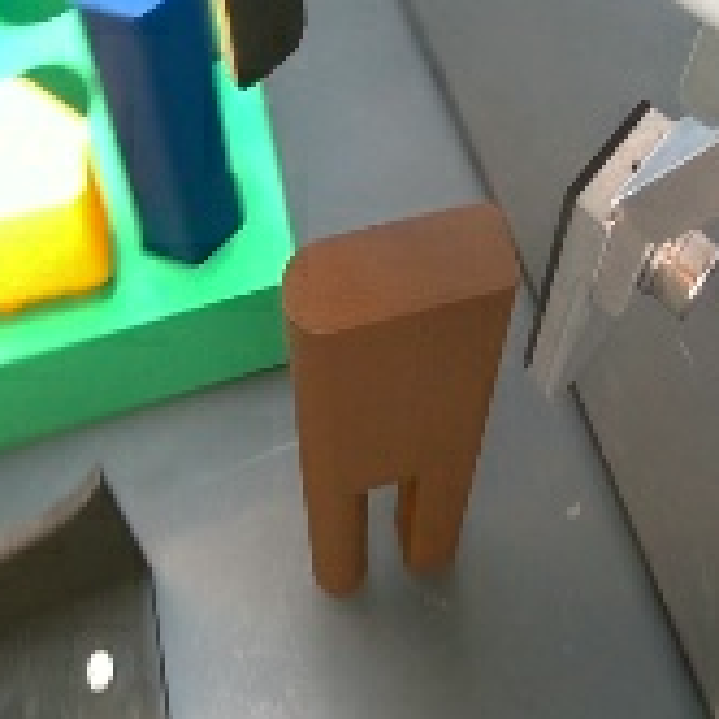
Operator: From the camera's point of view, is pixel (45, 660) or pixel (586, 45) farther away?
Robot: pixel (586, 45)
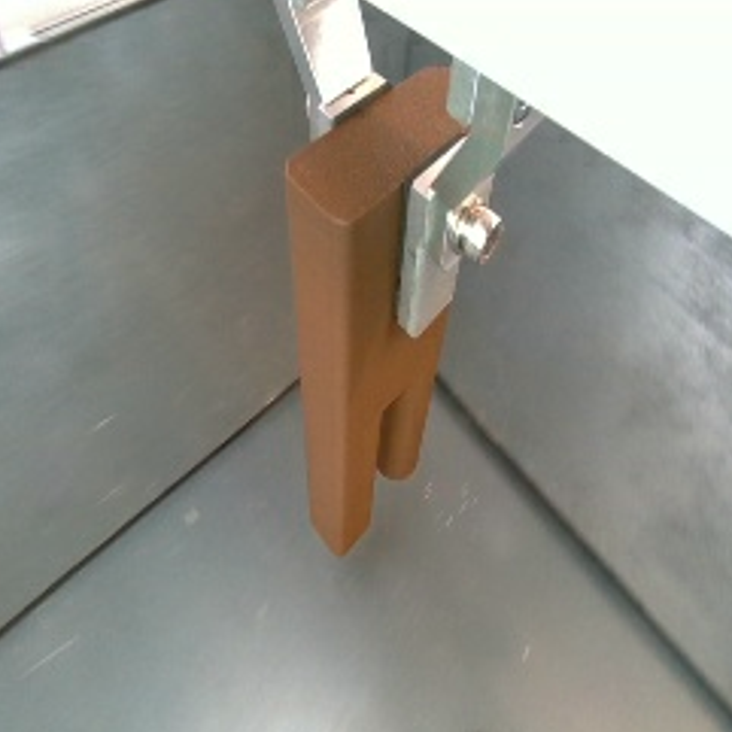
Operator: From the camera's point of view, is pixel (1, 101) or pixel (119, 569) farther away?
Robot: pixel (119, 569)
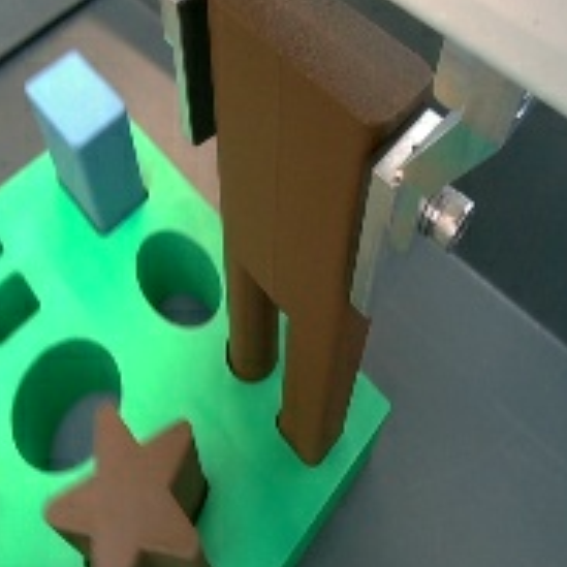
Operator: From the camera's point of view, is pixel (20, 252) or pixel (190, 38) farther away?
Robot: pixel (20, 252)
